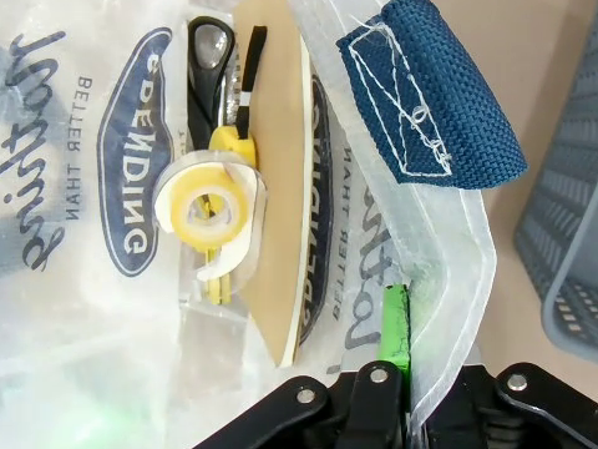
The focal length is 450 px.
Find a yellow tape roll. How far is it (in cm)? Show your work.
Pixel: (204, 232)
Endpoints: (178, 181), (235, 237)
Apparent size = √((235 − 178)² + (237 − 181)²) = 80 px
Actual size ≈ 3.7 cm
Distance from the camera = focal length × actual size ÷ apparent size = 450 × 3.7 ÷ 80 = 20.8 cm
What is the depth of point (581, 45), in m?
0.29
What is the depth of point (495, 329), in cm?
33.2
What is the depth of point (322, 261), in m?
0.17
